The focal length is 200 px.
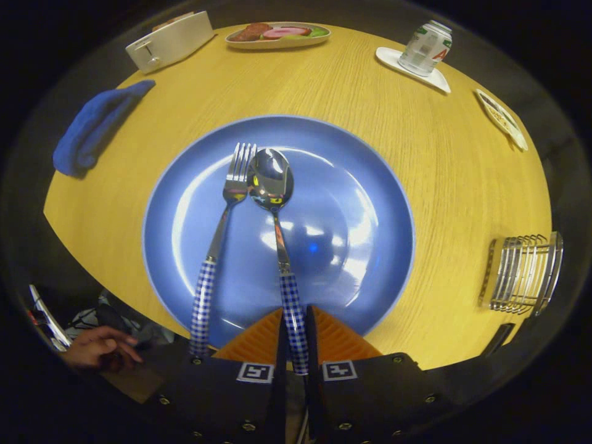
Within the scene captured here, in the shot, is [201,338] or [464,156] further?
[464,156]

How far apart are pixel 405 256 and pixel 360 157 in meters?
0.092

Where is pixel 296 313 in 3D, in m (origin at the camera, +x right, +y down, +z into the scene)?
(0.000, 0.070, 0.122)

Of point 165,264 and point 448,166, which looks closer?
point 165,264

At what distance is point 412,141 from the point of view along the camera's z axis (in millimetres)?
171

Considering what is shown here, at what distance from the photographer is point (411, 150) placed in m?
0.170

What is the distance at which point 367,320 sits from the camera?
0.123 m

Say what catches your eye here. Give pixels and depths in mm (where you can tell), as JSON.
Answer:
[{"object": "small dish", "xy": [501, 118]}, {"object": "blue plate", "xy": [356, 185], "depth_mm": 155}, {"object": "fork", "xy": [221, 231], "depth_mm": 144}, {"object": "spoon", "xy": [273, 204], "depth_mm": 150}, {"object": "folded blue cloth", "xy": [94, 126]}, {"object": "can", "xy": [425, 49]}]

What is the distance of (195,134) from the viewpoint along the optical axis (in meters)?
0.180

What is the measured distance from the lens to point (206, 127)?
7.10 inches

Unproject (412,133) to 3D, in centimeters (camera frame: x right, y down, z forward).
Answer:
(12.4, -11.2, 17.3)

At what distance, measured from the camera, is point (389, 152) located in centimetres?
17.1

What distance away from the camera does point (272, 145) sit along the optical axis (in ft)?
0.520

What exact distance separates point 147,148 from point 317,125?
20.1cm

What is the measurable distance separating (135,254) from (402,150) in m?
0.303

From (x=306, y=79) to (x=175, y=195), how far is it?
20.9 centimetres

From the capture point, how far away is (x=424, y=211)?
0.536ft

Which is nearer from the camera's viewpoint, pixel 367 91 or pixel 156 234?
pixel 156 234
